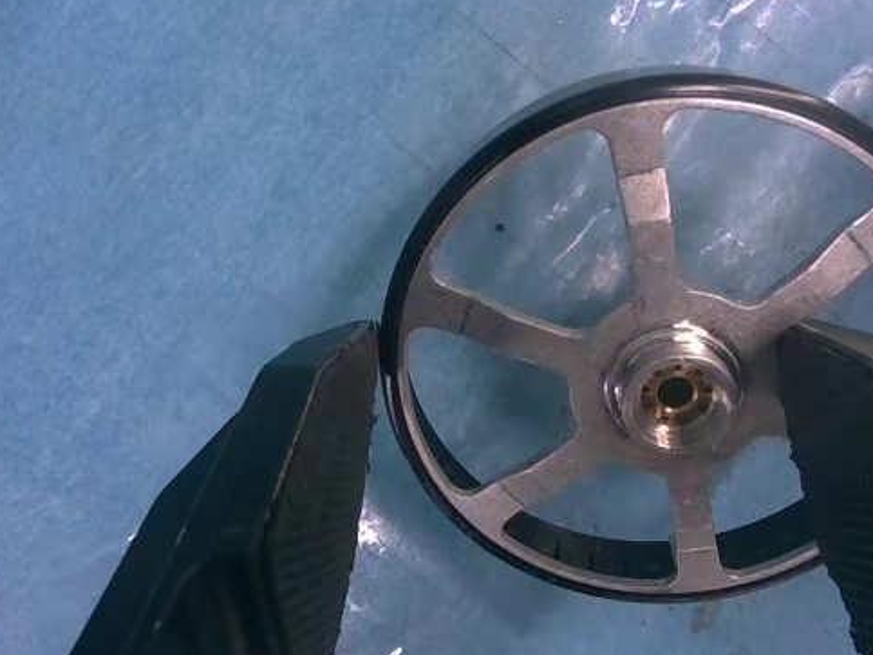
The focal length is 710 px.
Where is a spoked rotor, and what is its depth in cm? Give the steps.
Location: (671, 355)
Endpoints: (484, 545), (850, 116)
Span in the image = √((850 − 484)² + (545 − 116)²) = 564 px
Physical span ≈ 8.0 cm
Depth = focal length × physical span / span in the image = 710 × 8.0 / 564 = 10.1 cm
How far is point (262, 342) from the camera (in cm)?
13.1
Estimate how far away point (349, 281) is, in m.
0.128
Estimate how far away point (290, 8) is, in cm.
12.4
